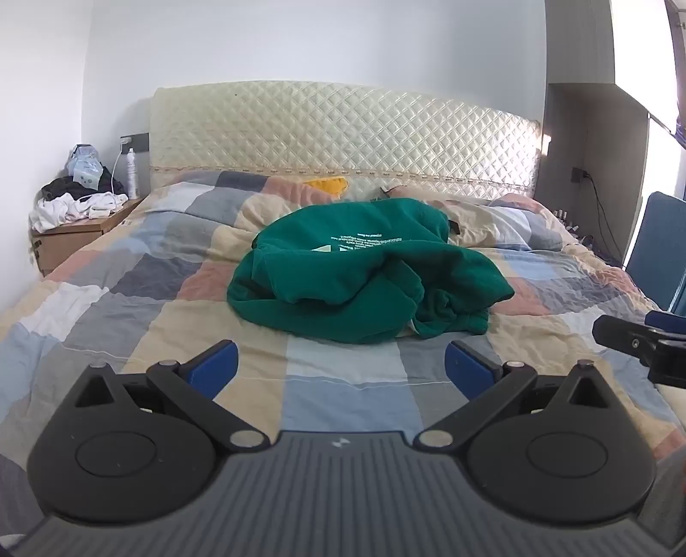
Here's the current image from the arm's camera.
Query: From this vantage point, how far off is the surface at (277,488)?
Result: 0.047 metres
Query: Determine whether the surface at (406,101) is located at a distance greater than 0.93 metres from the camera. (Y/N)
Result: Y
Query: Relative to the camera, is the surface at (424,260) nearer than the surface at (328,64)? (Y/N)
Result: Y
Query: What is the distance between the camera and the surface at (512,115)?
Result: 1.258 metres
Query: Please report the distance between the lens and the surface at (98,277).
Result: 0.587 metres
Query: At what distance from the camera does the surface at (415,281) appear?
Result: 0.476 metres
